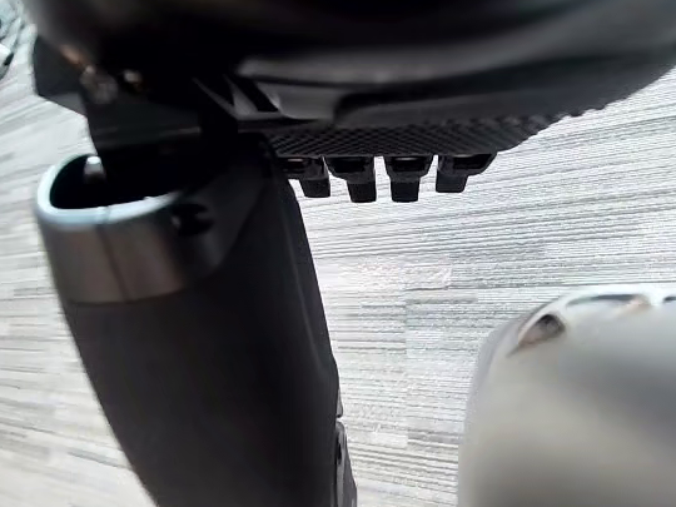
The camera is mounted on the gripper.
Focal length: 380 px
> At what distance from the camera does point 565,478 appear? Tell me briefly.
It's roughly 11.4 cm from the lens.
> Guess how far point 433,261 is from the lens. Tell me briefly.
I'd say 60.0 cm.
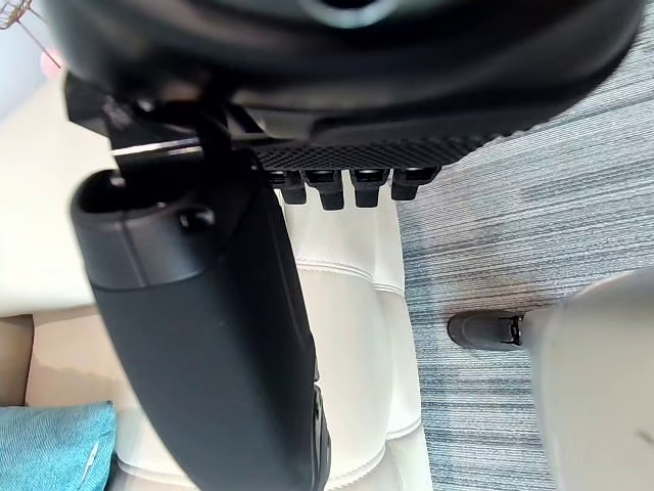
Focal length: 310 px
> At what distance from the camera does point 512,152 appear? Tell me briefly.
It's roughly 59.2 cm from the lens.
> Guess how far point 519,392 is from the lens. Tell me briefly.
I'd say 51.8 cm.
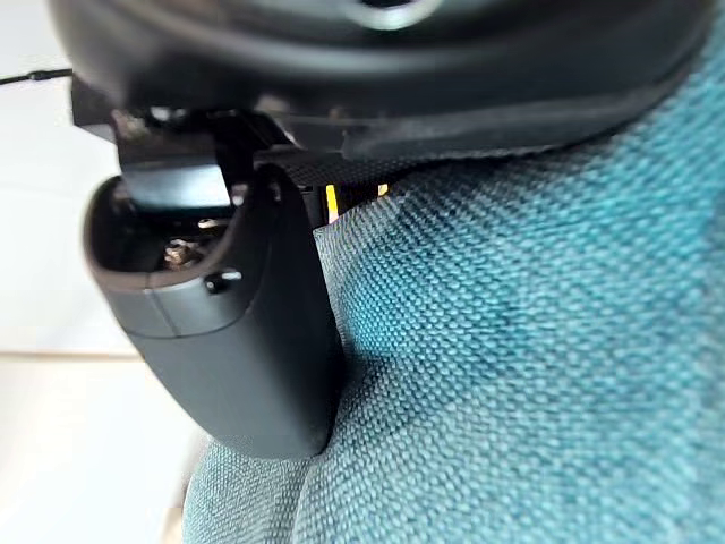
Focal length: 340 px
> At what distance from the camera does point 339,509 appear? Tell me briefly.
It's roughly 6.7 cm from the lens.
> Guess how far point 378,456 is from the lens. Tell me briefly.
I'd say 6.5 cm.
